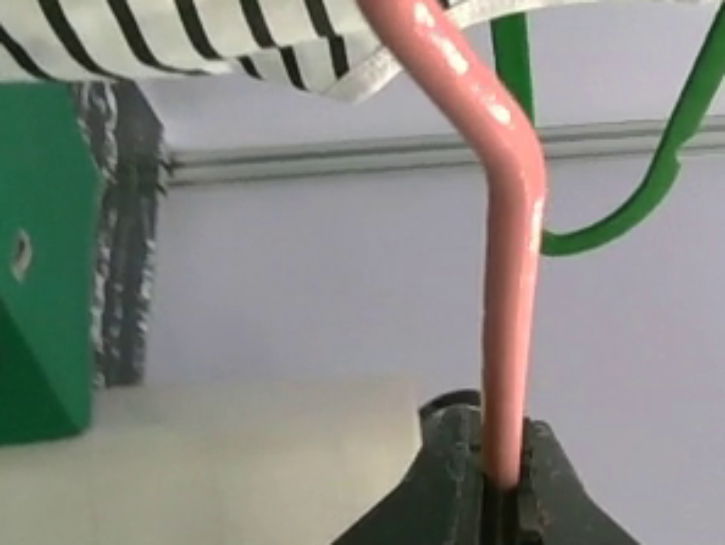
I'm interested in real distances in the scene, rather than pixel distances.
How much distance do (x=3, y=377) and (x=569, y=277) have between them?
0.569 m

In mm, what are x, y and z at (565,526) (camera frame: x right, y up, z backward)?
(21, -27, -97)

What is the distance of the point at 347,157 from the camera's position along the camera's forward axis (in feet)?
3.434

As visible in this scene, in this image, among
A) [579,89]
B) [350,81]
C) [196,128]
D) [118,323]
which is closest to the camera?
[350,81]

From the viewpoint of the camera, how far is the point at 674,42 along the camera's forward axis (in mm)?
881

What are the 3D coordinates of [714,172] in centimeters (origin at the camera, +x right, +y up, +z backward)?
(37.5, 10.9, -98.1)

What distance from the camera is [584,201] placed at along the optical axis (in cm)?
99.6

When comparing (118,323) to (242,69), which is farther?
(118,323)

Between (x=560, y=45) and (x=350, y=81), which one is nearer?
(x=350, y=81)

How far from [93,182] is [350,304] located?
29.8cm

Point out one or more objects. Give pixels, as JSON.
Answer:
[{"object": "pink wire", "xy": [467, 86]}]

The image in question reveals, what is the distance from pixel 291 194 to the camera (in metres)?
1.060

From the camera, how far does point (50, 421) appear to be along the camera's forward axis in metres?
0.605

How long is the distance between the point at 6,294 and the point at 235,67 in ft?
0.866

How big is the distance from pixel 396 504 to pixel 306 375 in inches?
34.50

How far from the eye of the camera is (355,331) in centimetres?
98.6

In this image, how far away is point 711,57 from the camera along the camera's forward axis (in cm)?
31.8

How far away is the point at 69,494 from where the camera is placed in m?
0.609
